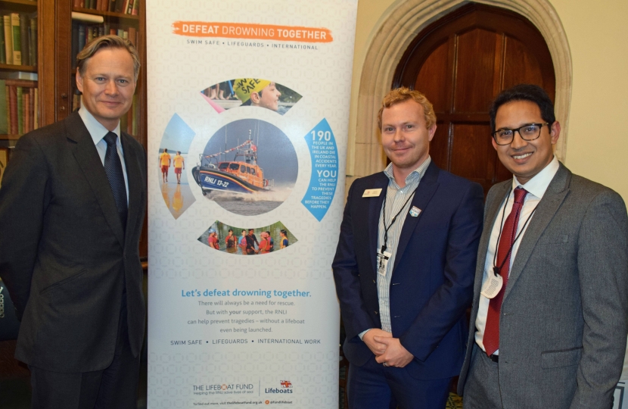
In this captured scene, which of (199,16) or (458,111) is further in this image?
(458,111)

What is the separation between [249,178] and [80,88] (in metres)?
0.71

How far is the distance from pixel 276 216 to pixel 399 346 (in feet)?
2.42

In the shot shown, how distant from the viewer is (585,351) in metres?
1.40

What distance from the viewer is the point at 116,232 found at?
1751 millimetres

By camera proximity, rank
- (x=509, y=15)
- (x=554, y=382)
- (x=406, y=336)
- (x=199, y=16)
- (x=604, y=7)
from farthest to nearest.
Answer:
(x=509, y=15) → (x=604, y=7) → (x=199, y=16) → (x=406, y=336) → (x=554, y=382)

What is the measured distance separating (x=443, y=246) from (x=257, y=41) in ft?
3.60

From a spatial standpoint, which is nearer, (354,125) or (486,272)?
(486,272)

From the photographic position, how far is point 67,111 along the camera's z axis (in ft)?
10.2

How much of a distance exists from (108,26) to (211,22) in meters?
1.51

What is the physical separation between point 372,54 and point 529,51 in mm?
957

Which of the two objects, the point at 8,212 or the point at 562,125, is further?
the point at 562,125

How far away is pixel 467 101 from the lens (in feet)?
10.7

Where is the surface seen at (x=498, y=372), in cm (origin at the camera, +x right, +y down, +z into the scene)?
(55, 49, 152)

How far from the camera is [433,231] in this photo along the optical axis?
1.78 m

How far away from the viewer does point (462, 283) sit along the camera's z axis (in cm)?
172

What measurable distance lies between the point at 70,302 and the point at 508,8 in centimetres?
265

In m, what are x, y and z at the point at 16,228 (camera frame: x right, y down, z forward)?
(-0.94, 0.08, 1.63)

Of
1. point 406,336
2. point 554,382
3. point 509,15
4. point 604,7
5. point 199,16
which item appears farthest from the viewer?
point 509,15

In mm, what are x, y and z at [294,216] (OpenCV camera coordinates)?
(-81, 49, 2166)

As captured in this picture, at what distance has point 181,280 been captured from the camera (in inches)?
84.6

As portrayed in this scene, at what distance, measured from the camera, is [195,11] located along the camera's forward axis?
80.9 inches

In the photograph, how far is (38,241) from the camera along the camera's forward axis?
1701 millimetres
